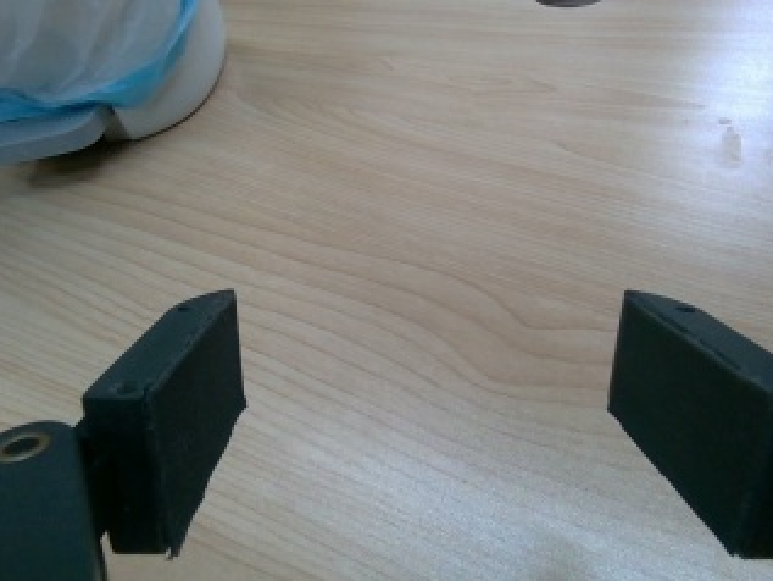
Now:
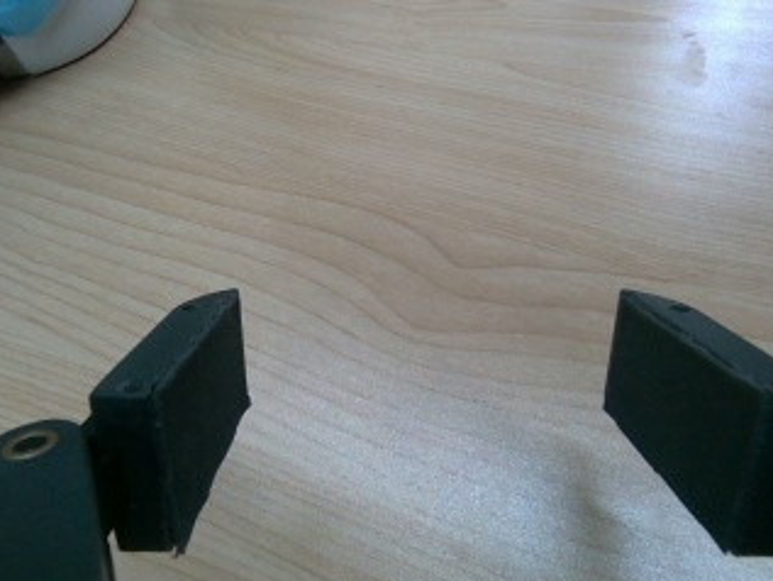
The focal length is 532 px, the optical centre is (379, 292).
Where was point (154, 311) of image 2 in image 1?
[257, 356]
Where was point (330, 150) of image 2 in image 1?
[405, 217]
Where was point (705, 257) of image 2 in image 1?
[749, 326]
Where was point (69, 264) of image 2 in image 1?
hidden
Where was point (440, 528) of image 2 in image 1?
[523, 557]
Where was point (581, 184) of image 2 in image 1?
[633, 255]
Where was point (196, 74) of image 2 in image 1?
[279, 143]
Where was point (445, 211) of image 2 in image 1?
[512, 276]
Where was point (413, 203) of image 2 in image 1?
[483, 268]
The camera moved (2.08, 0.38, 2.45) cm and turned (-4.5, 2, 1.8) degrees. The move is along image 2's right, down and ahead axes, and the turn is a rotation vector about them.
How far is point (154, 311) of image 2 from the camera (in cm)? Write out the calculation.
In image 1: (257, 356)
Lens distortion: small
With the camera's turn undone = (257, 356) rotated by (4.5, -2, -1.8) degrees = (240, 318)
Disparity in x = 240 - 154 = 86 px
Pixels from centre = 240 - 379 = -139 px
Depth = (focal length * move right - pixels from centre * move ahead) / disparity = (532 * 2.08 - (-139) * 2.45) / 86 = (1106.56 - (-340.55)) / 86 = 1447.11 / 86 = 16.8 cm
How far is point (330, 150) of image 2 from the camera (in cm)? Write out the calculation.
In image 1: (405, 217)
Lens distortion: small
With the camera's turn undone = (405, 217) rotated by (4.5, -2, -1.8) degrees = (384, 173)
Disparity in x = 384 - 330 = 54 px
Pixels from centre = 384 - 379 = 5 px
Depth = (focal length * move right - pixels from centre * move ahead) / disparity = (532 * 2.08 - 5 * 2.45) / 54 = (1106.56 - 12.25) / 54 = 1094.31 / 54 = 20.3 cm
